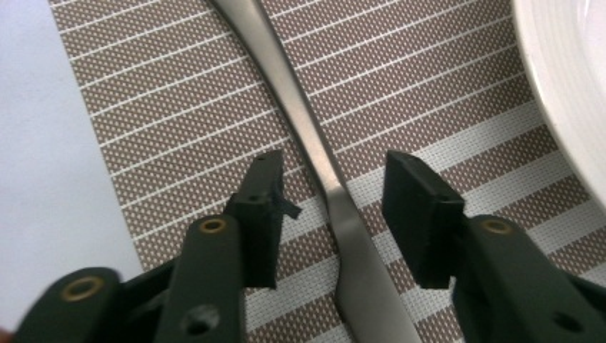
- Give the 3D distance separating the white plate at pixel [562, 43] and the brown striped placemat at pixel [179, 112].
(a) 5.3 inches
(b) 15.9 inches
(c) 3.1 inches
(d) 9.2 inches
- (a) 5.3 inches
